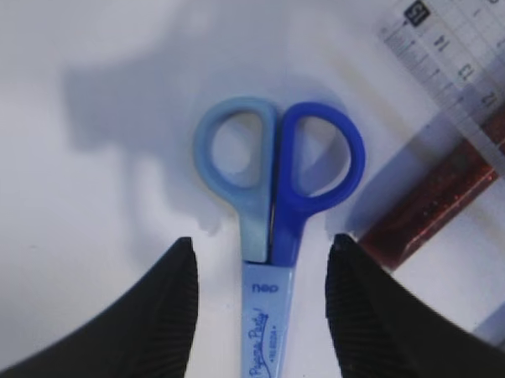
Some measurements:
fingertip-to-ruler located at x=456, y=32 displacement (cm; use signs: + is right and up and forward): 5.2, 5.9, 1.1
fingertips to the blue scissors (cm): 1.6
